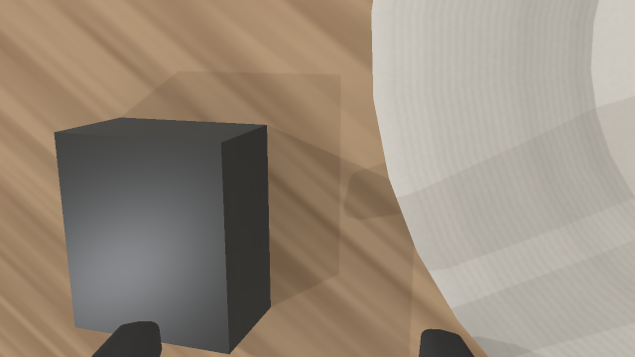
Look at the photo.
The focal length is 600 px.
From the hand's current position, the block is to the left.
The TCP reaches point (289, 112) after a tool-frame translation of zero centimetres left, three centimetres up and four centimetres forward.
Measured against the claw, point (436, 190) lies right.
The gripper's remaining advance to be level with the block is two centimetres.
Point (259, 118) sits five centimetres from the gripper's fingertips.
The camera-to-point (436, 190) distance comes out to ten centimetres.
